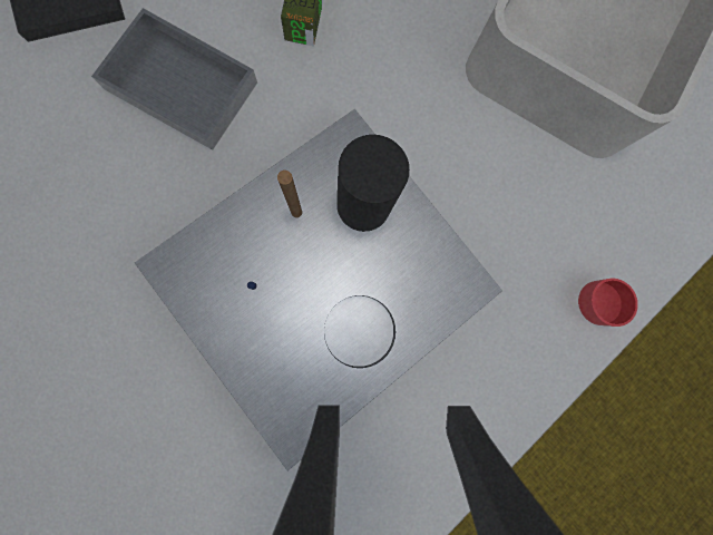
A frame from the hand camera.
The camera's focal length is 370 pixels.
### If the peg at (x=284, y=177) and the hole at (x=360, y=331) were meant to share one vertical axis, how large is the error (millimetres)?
98 mm

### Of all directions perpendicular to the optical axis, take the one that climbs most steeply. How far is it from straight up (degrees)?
82°

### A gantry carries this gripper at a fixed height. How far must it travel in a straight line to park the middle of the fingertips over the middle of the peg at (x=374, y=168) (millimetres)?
108 mm

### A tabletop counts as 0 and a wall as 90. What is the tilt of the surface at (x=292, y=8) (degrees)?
0°

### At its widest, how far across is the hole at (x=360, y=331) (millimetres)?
51 mm

